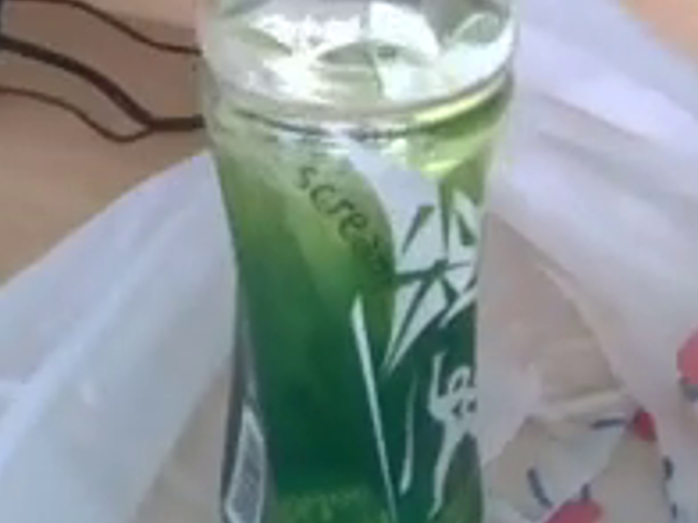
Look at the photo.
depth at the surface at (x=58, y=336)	28 cm
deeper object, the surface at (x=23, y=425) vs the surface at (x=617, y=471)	The surface at (x=617, y=471)
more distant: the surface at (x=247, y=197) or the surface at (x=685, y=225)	The surface at (x=685, y=225)
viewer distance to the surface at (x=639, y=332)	36 cm
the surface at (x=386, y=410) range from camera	21 cm
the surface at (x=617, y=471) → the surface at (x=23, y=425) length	17 cm
